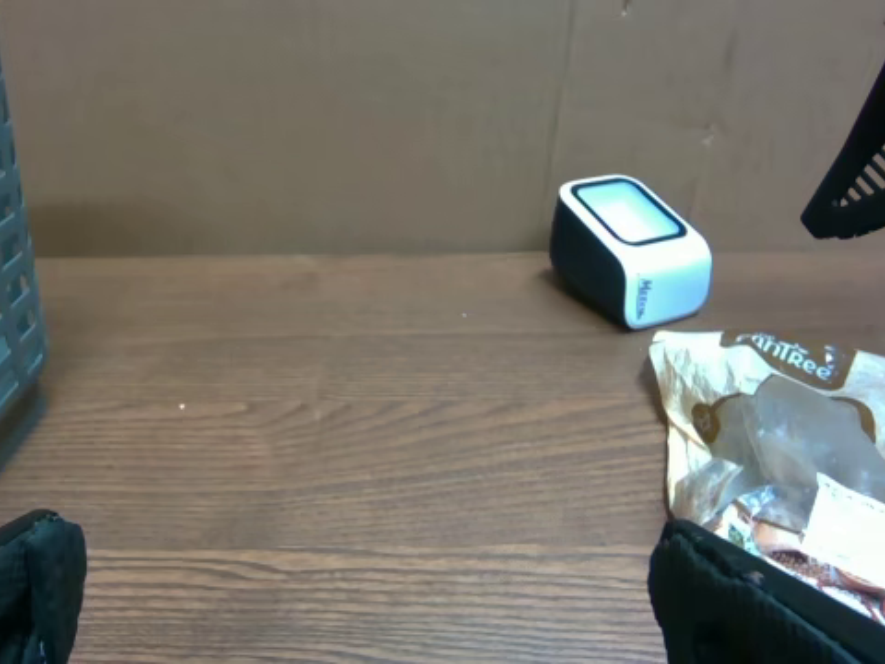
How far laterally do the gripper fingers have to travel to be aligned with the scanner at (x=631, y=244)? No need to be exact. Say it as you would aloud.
twenty-one centimetres right

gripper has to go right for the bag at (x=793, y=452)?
yes

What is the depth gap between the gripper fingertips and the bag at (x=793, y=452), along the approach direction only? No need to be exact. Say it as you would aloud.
sixteen centimetres

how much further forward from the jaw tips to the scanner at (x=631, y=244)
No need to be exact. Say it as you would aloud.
thirty-eight centimetres

